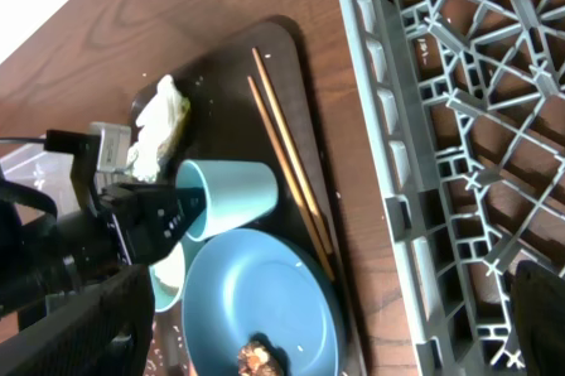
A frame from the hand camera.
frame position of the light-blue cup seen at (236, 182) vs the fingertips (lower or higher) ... higher
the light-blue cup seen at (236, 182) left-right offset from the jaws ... 10 cm left
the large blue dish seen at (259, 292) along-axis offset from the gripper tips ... 27 cm
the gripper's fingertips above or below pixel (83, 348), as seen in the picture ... above
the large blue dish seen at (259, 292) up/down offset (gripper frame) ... 26 cm down
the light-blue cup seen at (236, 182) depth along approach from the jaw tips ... 28 cm
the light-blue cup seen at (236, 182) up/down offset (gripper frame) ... 13 cm down
